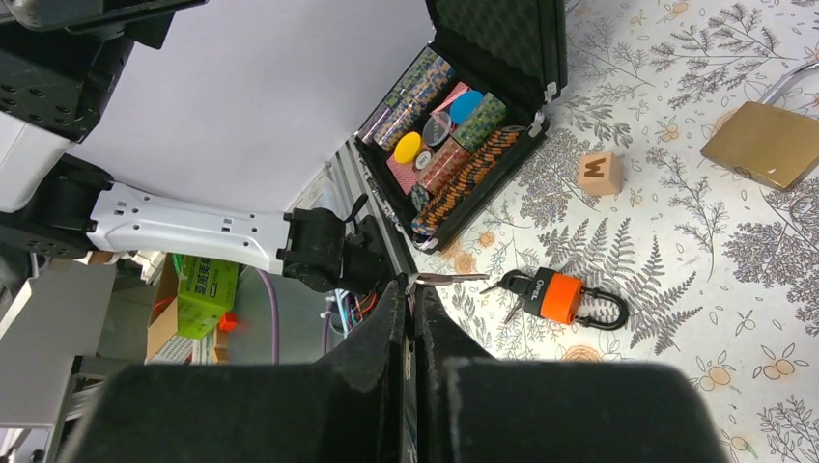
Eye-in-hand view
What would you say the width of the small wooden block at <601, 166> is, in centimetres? roughly 3.8 centimetres
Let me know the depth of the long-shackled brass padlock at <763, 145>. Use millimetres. roughly 307 millimetres
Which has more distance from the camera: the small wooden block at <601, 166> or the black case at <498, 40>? the black case
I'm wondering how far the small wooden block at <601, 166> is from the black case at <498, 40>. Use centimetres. roughly 21.3 centimetres
